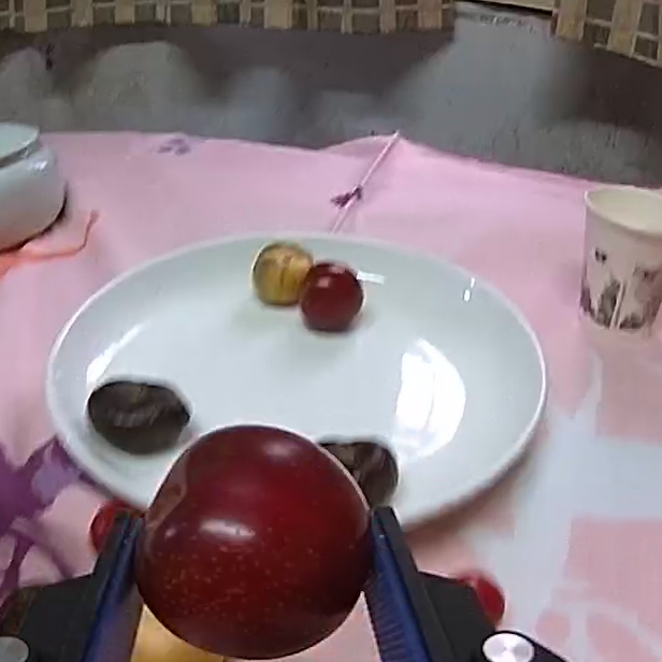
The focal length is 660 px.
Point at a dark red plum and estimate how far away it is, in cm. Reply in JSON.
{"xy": [253, 538], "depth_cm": 9.5}
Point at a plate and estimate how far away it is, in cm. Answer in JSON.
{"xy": [224, 326], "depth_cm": 40.0}
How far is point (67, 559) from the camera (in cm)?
26.6
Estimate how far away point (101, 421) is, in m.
0.30
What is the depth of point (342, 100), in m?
1.03
